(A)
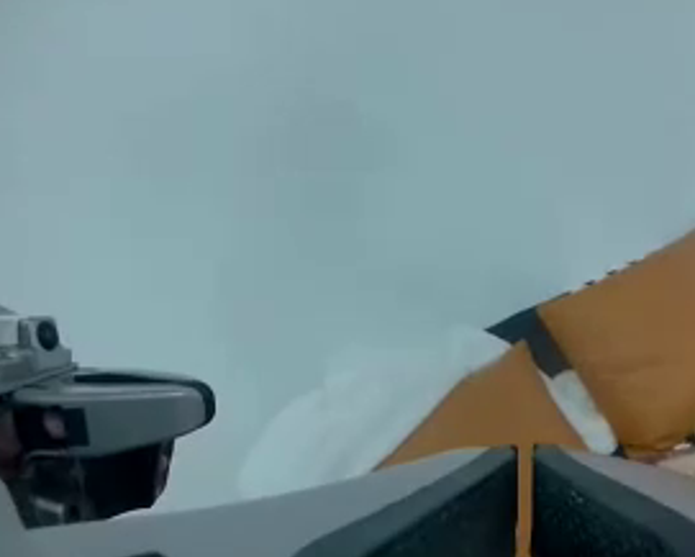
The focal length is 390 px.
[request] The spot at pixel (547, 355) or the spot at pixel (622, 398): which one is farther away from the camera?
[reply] The spot at pixel (547, 355).
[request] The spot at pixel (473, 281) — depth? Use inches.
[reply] 33.8 inches.
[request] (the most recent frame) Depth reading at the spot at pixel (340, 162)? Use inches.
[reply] 34.4 inches.
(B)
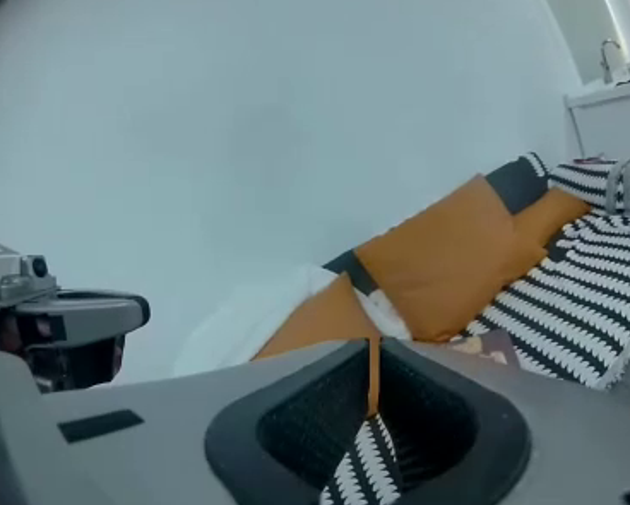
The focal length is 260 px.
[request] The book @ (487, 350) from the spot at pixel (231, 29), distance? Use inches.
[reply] 49.9 inches.
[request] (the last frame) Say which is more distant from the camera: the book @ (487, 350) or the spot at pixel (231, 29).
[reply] The spot at pixel (231, 29).
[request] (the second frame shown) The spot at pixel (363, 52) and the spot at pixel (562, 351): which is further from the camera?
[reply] The spot at pixel (363, 52).
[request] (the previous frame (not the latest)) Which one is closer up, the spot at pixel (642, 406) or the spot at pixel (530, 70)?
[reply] The spot at pixel (642, 406).
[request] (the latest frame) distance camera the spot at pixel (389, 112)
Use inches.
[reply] 32.1 inches.
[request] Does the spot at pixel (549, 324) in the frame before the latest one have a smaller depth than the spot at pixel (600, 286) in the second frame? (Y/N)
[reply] N.
